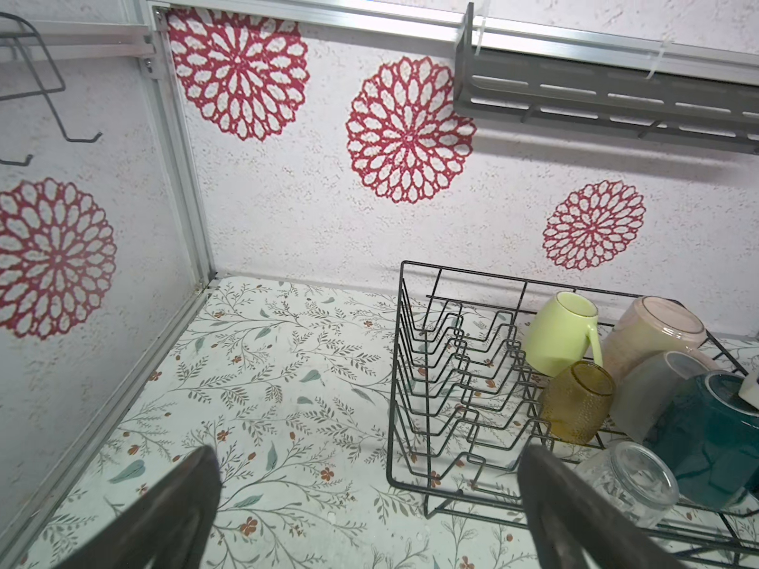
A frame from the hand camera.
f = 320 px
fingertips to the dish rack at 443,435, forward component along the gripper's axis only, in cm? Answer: 23.2
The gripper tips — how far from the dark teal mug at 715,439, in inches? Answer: 15.8
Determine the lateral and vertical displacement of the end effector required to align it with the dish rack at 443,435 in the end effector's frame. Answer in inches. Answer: 3.8 to the right, then 10.8 down
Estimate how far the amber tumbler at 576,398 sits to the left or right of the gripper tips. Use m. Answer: 0.250 to the right
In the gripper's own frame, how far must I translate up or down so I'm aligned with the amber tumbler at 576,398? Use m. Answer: 0.203 down
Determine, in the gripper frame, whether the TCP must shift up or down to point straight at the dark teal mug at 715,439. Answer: down
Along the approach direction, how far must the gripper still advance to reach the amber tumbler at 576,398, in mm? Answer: 221
